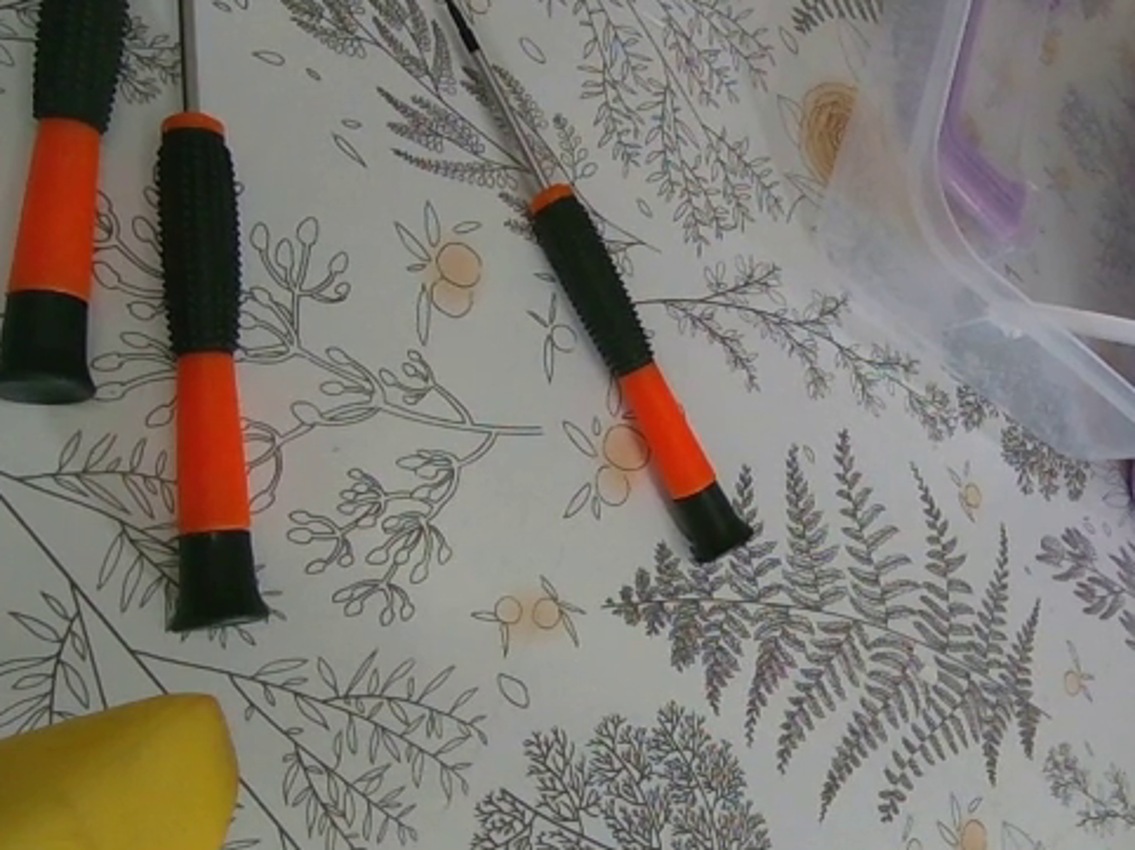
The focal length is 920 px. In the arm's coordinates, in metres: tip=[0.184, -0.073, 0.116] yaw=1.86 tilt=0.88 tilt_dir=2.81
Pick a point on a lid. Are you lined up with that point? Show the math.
Lid: at (1041, 184)
Going straight down, the gripper lands at: (377, 677)
Gap right in the image ≈ 0.234 m
Gap up in the image ≈ 0.164 m
Image right, in the arm's axes = (cos(yaw), sin(yaw)) = (cos(1.86), sin(1.86)) = (-0.285, 0.958)
Image up, in the arm's axes = (-sin(yaw), cos(yaw)) = (-0.958, -0.285)
Move = gap right × image right + gap up × image up = 0.234 × (-0.285, 0.958) + 0.164 × (-0.958, -0.285) = (-0.224, 0.177) m
Target = tip + move = (0.184, -0.073) + (-0.224, 0.177) = (-0.040, 0.104) m
Length of the move = √((-0.224)² + 0.177²) = 0.285 m
Lined up (within 0.02 m)? 0.285 ≥ 0.02, so no
